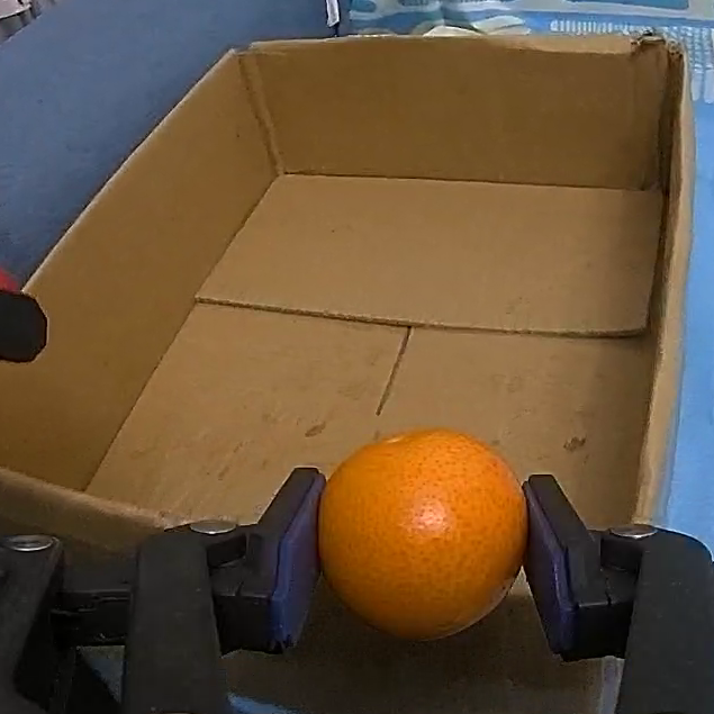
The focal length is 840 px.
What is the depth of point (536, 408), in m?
0.395
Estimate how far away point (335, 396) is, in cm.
42.1
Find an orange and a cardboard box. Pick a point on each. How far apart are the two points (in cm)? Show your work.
Orange: pixel (424, 515), depth ≈ 12.0 cm
Cardboard box: pixel (355, 241), depth ≈ 51.1 cm
Difference across the image ≈ 7.8 cm
Depth difference = 51.1 − 12.0 = 39.1 cm
Total distance = √(difference across the image² + depth difference²) = √(7.8² + 39.1²) = 39.9 cm
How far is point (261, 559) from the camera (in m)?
0.098
